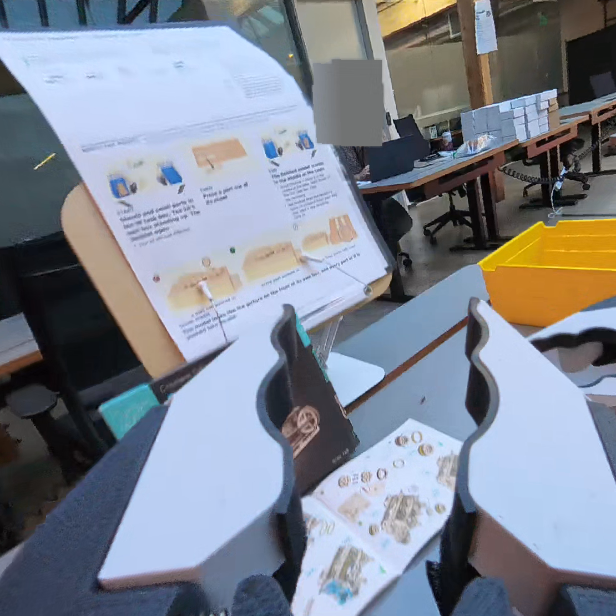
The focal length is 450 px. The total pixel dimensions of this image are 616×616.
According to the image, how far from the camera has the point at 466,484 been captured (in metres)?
0.068

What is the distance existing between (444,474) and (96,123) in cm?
49.6

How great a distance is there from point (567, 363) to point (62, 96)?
21.48 inches

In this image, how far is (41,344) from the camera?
1171 mm

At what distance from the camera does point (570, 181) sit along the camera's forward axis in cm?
465.3

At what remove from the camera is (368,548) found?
0.374 m

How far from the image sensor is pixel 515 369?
0.093 metres

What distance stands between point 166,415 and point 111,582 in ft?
0.111

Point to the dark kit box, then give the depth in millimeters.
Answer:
(312, 412), 473 millimeters

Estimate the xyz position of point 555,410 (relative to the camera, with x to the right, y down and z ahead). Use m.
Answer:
(0.050, 0.021, 0.080)

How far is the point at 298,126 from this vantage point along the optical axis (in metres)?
0.600

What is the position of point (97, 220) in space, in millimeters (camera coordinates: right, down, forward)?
(-194, -81, 489)

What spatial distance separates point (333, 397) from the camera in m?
0.487

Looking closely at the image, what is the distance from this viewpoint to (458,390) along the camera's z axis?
1.793 feet

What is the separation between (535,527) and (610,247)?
30.64 inches
